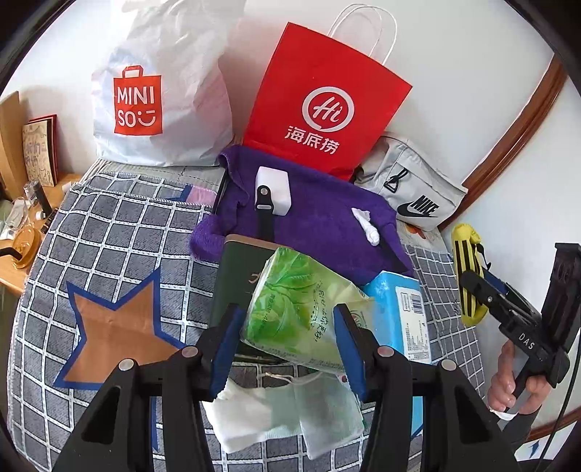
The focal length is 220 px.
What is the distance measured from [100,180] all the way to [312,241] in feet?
1.170

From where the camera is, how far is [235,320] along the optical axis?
0.100 metres

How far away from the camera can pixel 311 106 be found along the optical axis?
299mm

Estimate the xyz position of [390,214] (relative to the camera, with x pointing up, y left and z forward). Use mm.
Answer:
(80, -215, 425)

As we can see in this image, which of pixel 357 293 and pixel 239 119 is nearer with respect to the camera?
pixel 357 293

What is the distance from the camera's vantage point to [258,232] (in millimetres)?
307

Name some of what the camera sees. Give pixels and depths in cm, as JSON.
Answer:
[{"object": "red paper bag", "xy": [322, 101], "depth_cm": 29.1}, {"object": "purple towel", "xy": [312, 221], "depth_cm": 36.3}, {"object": "checked bed cover", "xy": [120, 232], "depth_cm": 23.1}, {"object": "white MINISO bag", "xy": [159, 94], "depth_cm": 18.5}, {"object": "white cloth", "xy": [279, 414], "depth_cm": 17.0}, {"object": "dark green box", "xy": [236, 279], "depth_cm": 20.1}]

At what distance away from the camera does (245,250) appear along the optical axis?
223 mm

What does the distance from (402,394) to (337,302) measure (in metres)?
0.075

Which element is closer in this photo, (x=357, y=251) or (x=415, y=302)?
(x=415, y=302)

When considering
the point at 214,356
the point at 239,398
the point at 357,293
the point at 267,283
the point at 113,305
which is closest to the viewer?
the point at 214,356

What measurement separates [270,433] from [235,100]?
503 millimetres

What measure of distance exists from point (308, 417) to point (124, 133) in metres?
0.427

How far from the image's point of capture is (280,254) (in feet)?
0.387

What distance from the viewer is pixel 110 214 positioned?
0.767 ft

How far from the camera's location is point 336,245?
35.3 centimetres

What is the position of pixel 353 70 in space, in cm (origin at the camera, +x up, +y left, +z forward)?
(27.3, -10.0, 24.1)

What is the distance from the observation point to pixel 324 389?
0.713ft
